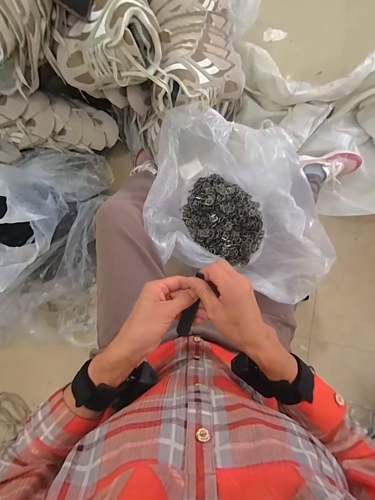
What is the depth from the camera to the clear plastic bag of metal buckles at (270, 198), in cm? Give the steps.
Opposite edges: (144, 203), (335, 259)
Actual size across the view: about 46.2 cm
Size in the image = sqrt((335 - 144)^2 + (259 - 203)^2) = 199 px
Focal length: about 230 px
Depth = focal length * actual size / size in the image = 230 * 46.2 / 199 = 53.4 cm
